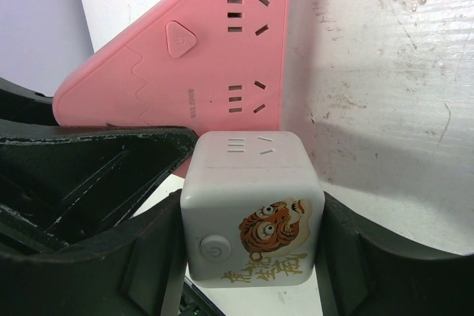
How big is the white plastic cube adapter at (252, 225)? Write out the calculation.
Physical size ≈ 7.3 cm
Edge pixels: (252, 131), (252, 286)
Apparent size = 286 - 131 = 155 px
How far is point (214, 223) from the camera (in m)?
0.11
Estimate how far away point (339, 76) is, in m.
0.17
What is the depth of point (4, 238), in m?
0.12
